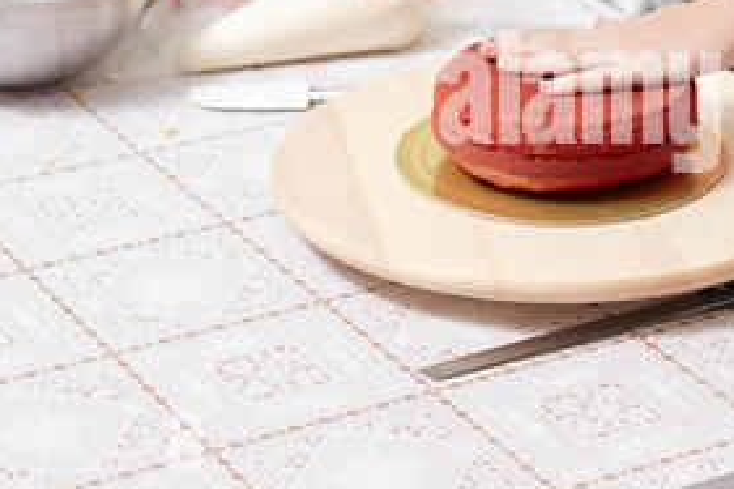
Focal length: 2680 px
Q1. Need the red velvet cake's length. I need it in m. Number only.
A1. 0.17

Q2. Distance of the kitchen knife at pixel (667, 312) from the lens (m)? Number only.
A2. 1.64

